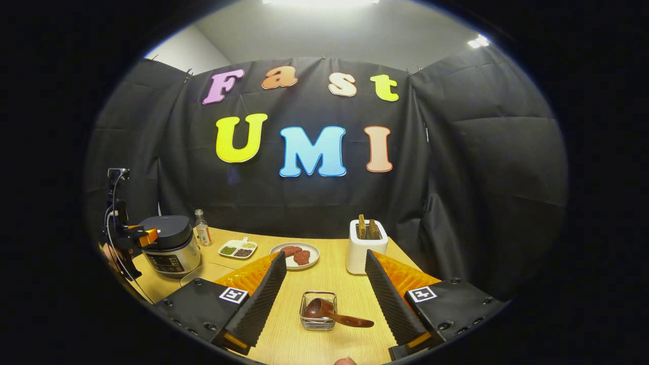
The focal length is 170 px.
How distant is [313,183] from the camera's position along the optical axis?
34.32 inches

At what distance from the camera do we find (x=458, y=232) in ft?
1.874

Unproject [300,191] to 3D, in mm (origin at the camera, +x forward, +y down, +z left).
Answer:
(869, 39, 135)

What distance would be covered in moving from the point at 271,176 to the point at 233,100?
0.651 meters

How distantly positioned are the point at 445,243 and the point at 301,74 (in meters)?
1.439

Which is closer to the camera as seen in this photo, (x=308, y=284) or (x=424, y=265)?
(x=308, y=284)

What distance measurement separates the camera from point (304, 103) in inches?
32.94

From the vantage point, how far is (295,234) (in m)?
0.889

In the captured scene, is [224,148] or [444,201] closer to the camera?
[444,201]

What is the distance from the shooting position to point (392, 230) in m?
0.958

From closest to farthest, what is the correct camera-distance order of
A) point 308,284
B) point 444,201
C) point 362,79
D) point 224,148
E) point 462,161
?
point 308,284 → point 462,161 → point 444,201 → point 224,148 → point 362,79

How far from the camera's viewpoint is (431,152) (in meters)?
0.806

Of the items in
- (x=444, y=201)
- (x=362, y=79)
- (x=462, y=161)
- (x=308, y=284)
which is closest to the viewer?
(x=308, y=284)

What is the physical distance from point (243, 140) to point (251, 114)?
7.19 inches

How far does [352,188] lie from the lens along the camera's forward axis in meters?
0.896

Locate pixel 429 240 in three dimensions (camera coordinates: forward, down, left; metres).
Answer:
(0.745, 0.357, -0.598)

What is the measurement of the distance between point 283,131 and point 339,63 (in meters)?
0.745

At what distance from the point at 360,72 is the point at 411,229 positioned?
1264 millimetres

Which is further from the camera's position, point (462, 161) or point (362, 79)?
point (362, 79)

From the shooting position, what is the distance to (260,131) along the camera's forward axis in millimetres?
804

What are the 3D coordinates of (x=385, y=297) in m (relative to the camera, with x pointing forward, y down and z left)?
(0.077, 0.084, -0.039)

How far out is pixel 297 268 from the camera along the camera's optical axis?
494 mm

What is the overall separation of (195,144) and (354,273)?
116.6cm
